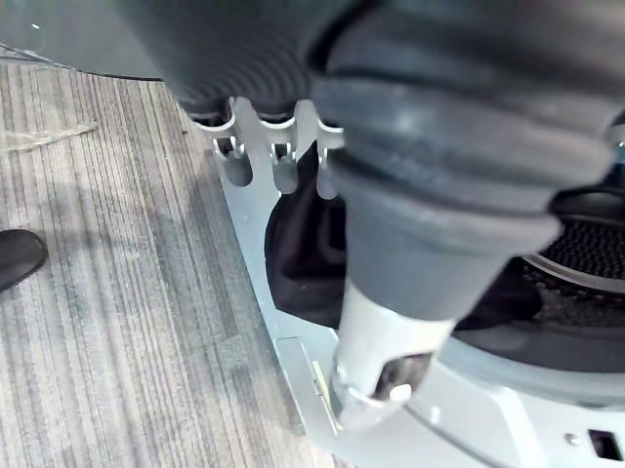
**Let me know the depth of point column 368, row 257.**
7.0 centimeters

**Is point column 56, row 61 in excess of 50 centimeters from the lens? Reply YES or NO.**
NO

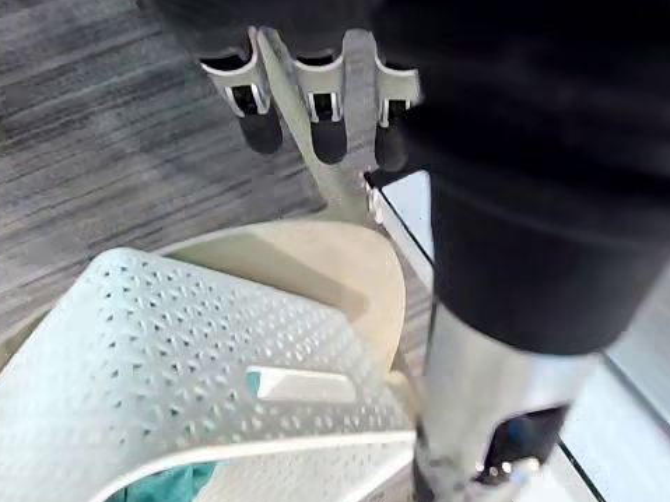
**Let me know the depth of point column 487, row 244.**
7.0 centimeters

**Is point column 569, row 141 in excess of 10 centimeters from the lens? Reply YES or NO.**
NO

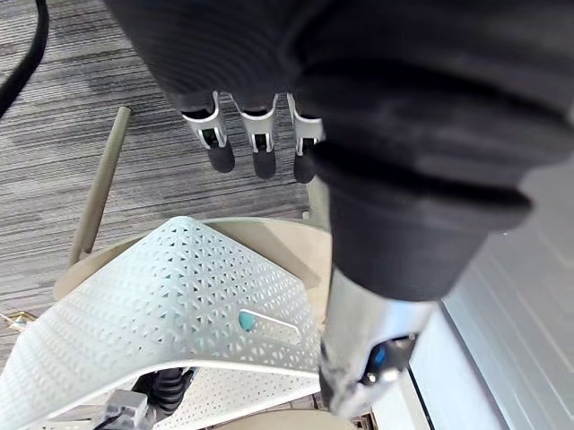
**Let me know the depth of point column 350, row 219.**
7.1 centimeters

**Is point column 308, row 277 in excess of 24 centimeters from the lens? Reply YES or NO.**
YES

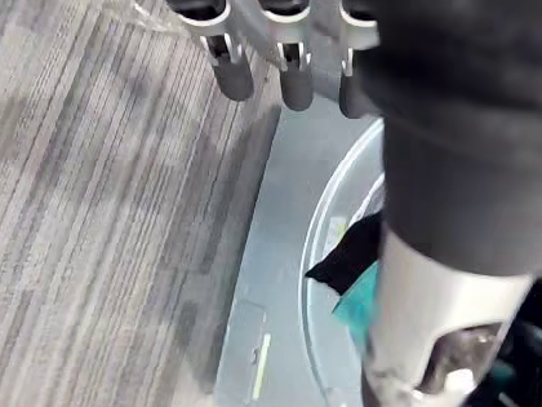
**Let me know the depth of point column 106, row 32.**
58.9 centimeters

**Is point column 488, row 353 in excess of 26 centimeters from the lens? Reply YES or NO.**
NO

